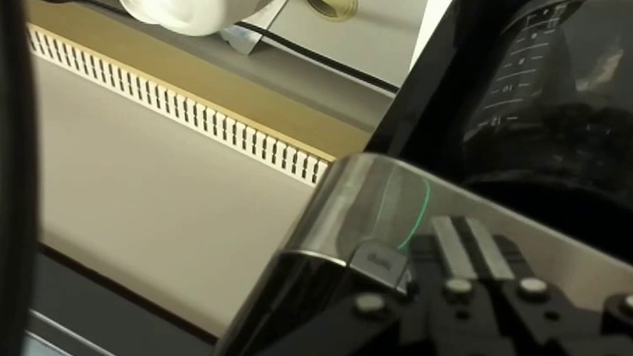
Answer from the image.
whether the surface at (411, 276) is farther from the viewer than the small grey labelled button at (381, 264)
No.
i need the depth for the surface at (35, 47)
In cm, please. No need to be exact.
75cm.
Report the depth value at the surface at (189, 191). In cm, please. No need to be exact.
69cm.
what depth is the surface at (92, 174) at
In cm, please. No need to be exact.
70cm.
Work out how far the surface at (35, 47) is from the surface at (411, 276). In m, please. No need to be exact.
0.72m.
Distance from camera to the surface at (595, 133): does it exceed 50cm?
No.
